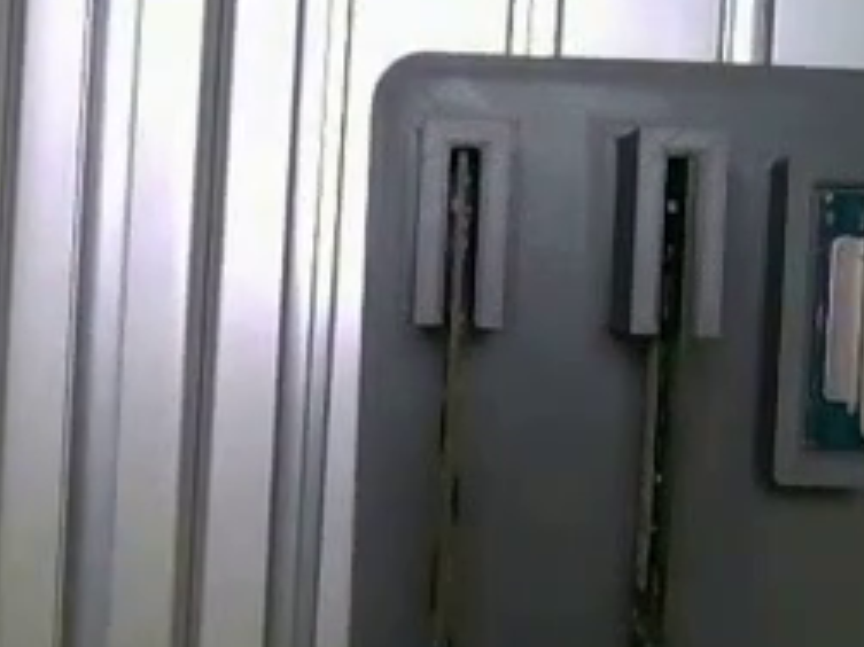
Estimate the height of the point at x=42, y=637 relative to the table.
0.0 inches

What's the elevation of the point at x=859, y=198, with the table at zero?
0.8 inches

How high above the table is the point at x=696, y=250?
1.3 inches

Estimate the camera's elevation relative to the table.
10.1 inches

